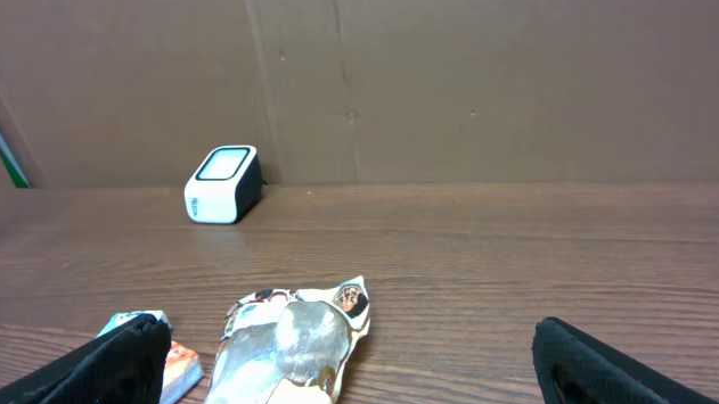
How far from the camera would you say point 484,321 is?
1.104 ft

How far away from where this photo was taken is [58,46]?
26.84 inches

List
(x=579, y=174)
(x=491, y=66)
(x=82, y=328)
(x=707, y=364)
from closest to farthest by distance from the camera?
(x=707, y=364) < (x=82, y=328) < (x=491, y=66) < (x=579, y=174)

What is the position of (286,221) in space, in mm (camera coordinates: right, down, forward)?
(-109, 29, 554)

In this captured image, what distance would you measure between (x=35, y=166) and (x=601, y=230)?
44.03 inches

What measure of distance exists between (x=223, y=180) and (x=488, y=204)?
0.394m

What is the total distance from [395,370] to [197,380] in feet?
0.535

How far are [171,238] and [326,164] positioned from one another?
275 millimetres

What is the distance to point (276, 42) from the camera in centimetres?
58.0

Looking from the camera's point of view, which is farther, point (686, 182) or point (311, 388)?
point (686, 182)

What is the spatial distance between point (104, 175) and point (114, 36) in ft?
1.015

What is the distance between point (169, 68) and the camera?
2.120ft

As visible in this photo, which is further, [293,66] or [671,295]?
[293,66]

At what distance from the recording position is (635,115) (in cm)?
51.3

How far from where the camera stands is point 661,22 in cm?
46.0

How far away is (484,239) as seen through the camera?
1.492 feet

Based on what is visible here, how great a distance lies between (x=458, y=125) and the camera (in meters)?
0.574

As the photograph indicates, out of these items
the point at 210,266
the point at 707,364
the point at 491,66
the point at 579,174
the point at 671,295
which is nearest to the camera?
the point at 707,364

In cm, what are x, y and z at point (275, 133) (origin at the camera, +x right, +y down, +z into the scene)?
(-14.9, -12.1, 65.3)

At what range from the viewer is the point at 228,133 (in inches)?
26.61

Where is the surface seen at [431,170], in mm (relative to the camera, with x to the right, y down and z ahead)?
(120, -53, 617)

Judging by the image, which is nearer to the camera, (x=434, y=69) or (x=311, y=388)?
(x=311, y=388)

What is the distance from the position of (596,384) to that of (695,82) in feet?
1.965
